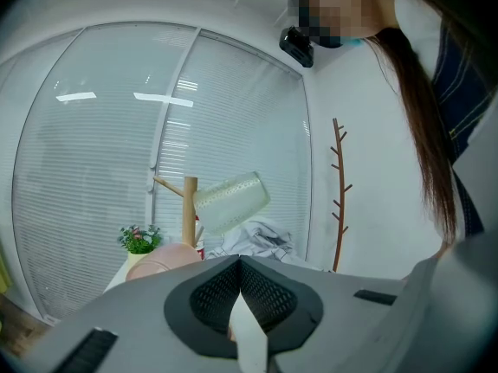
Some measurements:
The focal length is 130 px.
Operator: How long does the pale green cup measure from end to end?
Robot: 0.097m
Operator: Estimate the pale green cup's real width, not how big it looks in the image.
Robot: 0.065m
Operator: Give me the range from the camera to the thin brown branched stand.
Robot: 0.813m
